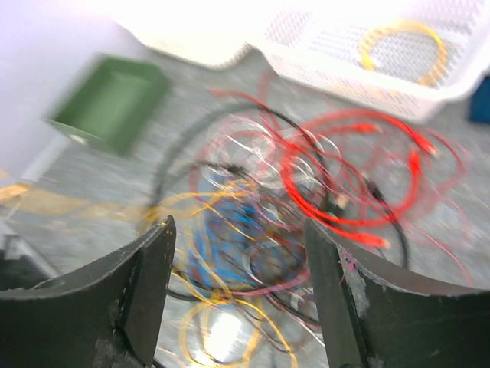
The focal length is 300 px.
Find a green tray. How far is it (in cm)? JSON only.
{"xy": [106, 113], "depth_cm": 66.6}
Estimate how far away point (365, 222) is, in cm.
40.7
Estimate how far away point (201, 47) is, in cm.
56.4
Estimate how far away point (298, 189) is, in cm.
44.8
